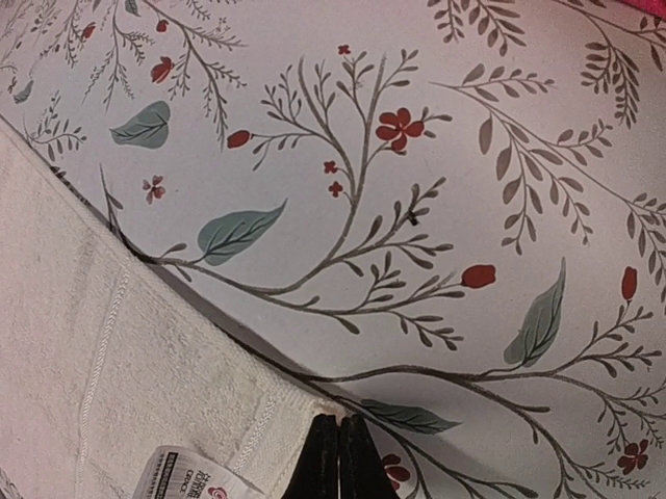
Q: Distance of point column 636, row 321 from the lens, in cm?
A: Depth: 8.0 cm.
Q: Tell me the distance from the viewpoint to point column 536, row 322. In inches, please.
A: 3.4 in.
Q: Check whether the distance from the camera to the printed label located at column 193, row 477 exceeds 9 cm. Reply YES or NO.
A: YES.
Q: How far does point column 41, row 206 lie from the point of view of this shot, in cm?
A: Maybe 13.4 cm.
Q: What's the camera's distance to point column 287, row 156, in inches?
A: Maybe 4.1 in.
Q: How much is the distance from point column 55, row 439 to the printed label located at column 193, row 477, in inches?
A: That's roughly 4.1 in.
